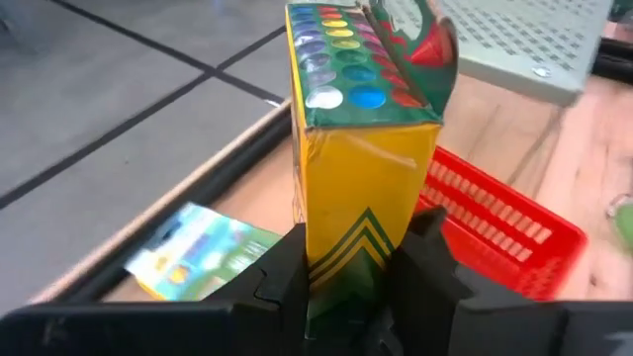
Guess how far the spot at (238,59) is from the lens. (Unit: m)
2.04
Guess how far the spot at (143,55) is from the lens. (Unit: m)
2.10
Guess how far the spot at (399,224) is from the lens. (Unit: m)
0.08
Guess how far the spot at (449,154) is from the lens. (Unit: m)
0.26
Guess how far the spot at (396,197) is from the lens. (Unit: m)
0.07
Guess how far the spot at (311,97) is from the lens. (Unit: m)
0.07
